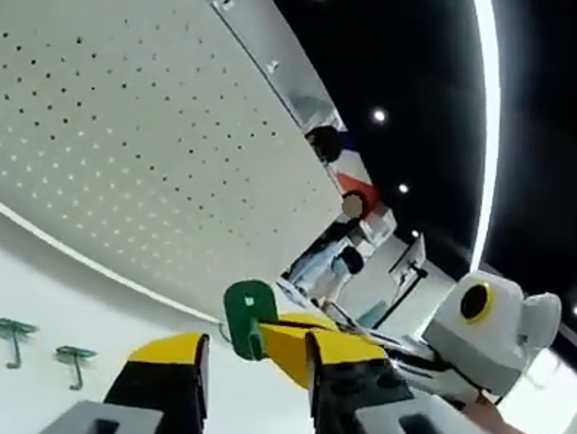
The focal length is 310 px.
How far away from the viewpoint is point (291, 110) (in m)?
2.752

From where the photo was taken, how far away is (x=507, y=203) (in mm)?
3135

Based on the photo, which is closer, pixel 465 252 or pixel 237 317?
pixel 237 317

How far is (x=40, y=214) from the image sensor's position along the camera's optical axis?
0.992 ft

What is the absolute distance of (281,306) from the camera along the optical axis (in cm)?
124.5

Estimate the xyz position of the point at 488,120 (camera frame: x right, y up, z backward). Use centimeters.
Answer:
(152.7, 66.7, -188.3)

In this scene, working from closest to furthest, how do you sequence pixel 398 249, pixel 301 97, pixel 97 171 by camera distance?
pixel 97 171 → pixel 301 97 → pixel 398 249

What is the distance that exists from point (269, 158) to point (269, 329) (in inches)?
14.29

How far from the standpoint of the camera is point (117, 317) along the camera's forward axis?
0.352m

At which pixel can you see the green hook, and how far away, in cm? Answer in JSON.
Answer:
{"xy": [247, 319], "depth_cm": 14.4}

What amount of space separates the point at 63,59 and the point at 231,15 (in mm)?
2774

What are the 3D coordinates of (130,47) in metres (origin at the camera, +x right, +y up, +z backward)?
(-0.173, 0.188, -0.273)

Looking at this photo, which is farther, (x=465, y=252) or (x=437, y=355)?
(x=465, y=252)

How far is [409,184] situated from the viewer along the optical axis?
4.391 metres

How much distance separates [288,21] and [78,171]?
321.1 cm

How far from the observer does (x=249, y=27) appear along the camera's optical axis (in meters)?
2.577

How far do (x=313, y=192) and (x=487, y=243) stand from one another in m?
4.729

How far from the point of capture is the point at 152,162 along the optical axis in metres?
0.365
